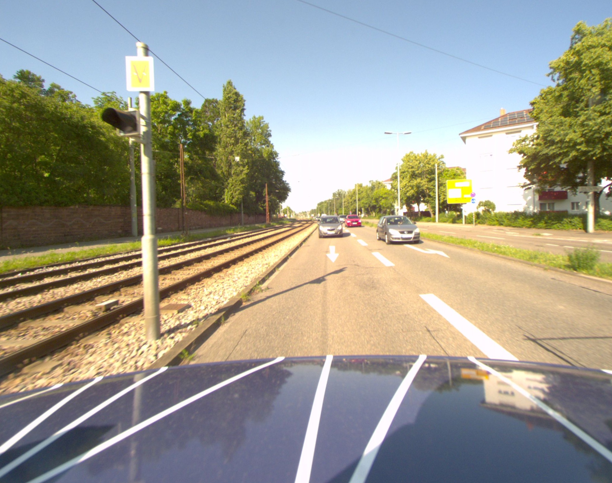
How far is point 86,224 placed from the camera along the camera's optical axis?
18.4 meters

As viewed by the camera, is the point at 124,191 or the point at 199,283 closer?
the point at 199,283

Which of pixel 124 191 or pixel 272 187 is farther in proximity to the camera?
pixel 272 187

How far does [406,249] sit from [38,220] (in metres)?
18.7

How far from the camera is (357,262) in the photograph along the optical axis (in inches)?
385

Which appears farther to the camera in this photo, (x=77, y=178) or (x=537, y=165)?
(x=537, y=165)

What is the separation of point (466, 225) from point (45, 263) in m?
33.8

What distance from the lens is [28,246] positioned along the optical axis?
15090 mm

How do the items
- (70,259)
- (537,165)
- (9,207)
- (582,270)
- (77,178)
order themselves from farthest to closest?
(537,165)
(77,178)
(9,207)
(70,259)
(582,270)

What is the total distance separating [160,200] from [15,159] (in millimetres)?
12115

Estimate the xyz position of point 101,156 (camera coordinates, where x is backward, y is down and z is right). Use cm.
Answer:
(-1777, -530, -1246)

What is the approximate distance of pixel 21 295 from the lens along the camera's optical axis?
733cm

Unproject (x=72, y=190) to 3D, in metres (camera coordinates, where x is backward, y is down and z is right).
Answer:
(-17.27, -3.09, -13.54)

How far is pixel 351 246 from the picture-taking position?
1460cm

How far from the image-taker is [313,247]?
14.8 metres

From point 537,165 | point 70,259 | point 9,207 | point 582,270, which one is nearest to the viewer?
point 582,270

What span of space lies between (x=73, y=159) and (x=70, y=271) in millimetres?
9394

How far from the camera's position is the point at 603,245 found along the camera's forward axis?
11.9m

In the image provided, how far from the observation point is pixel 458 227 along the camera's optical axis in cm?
2796

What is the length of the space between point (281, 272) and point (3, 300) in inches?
243

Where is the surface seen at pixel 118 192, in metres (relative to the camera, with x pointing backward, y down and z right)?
(-20.55, -3.56, -13.13)

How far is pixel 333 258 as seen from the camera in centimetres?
1069

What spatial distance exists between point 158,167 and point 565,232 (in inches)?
1248
